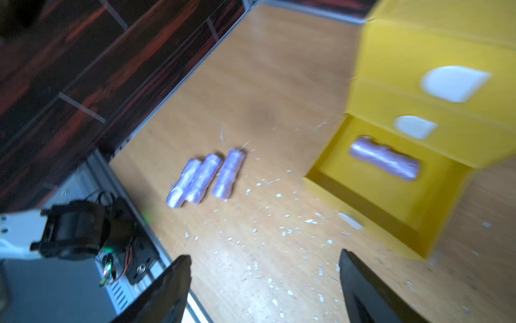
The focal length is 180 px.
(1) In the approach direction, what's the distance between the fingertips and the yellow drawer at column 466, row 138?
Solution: 144 millimetres or so.
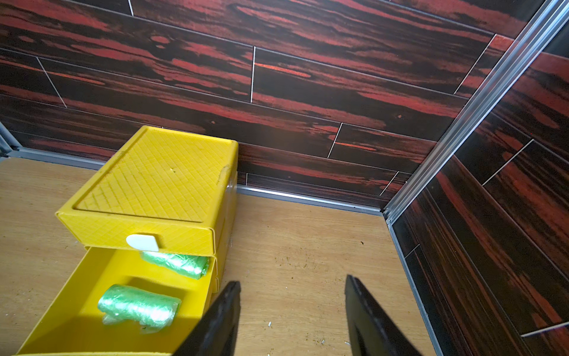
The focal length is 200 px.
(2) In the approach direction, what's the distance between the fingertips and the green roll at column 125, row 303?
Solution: 116 millimetres or so.
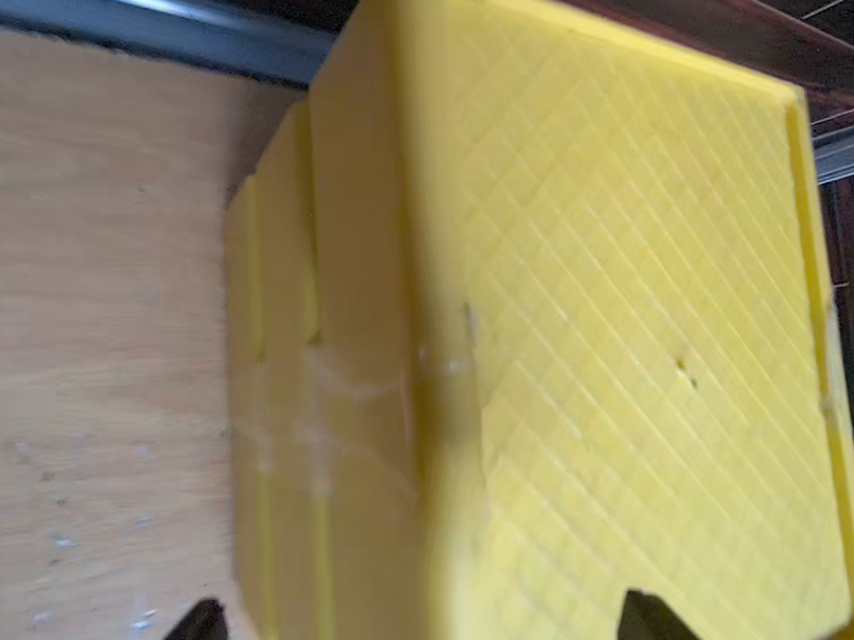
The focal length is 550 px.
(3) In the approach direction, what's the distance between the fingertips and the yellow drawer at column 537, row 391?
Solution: 49 millimetres or so.
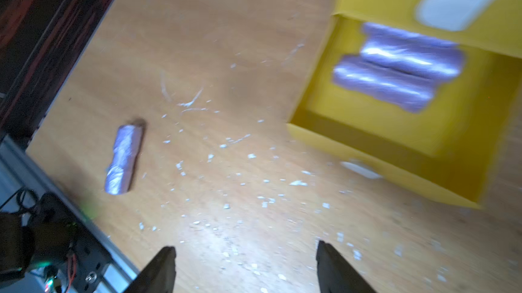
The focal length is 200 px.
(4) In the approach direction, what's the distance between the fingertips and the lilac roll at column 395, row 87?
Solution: 178 millimetres or so.
